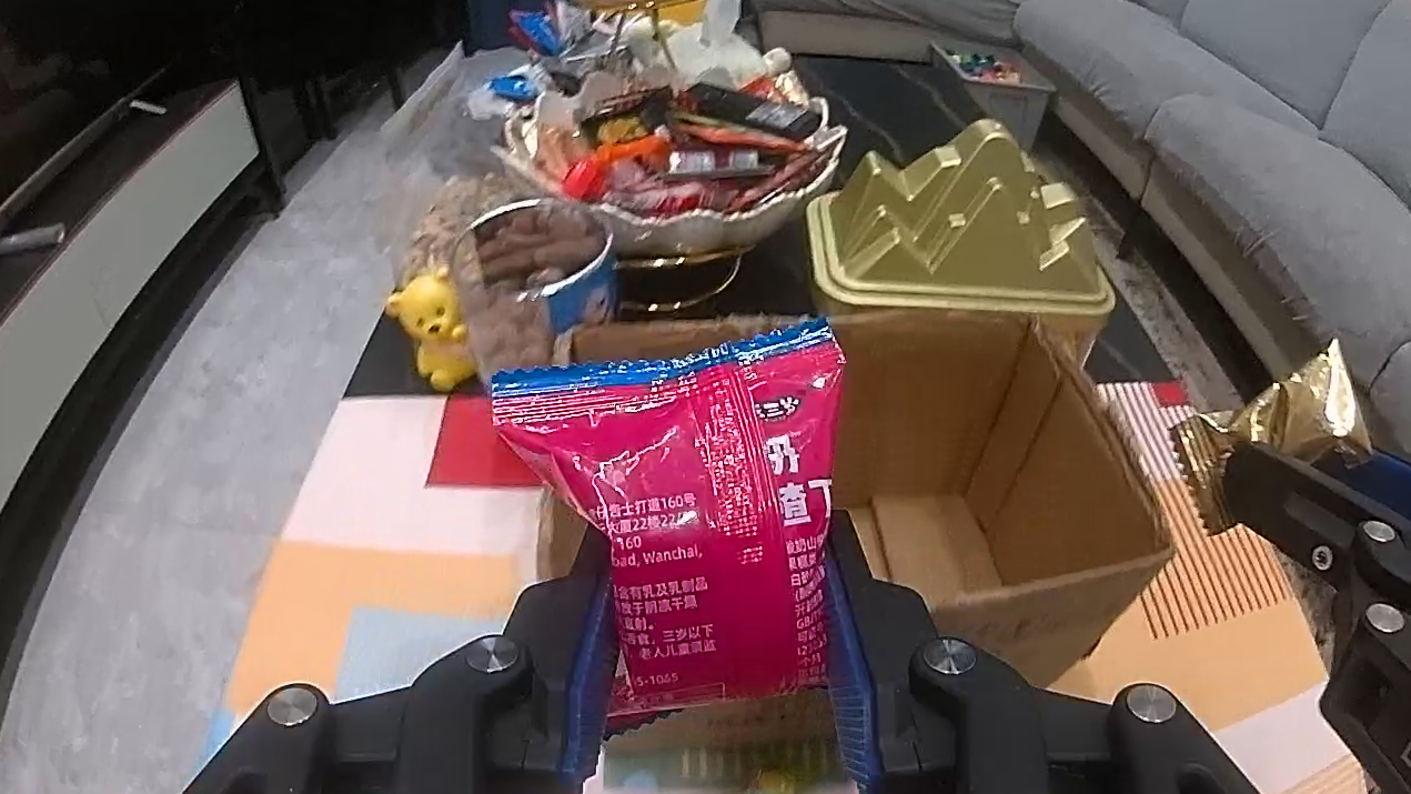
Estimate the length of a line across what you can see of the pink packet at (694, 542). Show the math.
Actual size ≈ 5.4 cm
Edge pixels: (663, 360), (722, 699)
Size in pixels = sqrt((722 - 663)^2 + (699 - 360)^2) = 344 px
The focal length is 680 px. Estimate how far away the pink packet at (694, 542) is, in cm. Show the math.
Depth = focal length * actual size / size in pixels = 680 * 5.4 / 344 = 10.7 cm
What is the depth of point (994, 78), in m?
1.573
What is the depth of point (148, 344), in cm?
106.8
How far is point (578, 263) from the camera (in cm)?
40.9
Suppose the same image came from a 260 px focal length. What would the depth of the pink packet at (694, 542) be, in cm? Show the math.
Depth = focal length * actual size / size in pixels = 260 * 5.4 / 344 = 4.1 cm
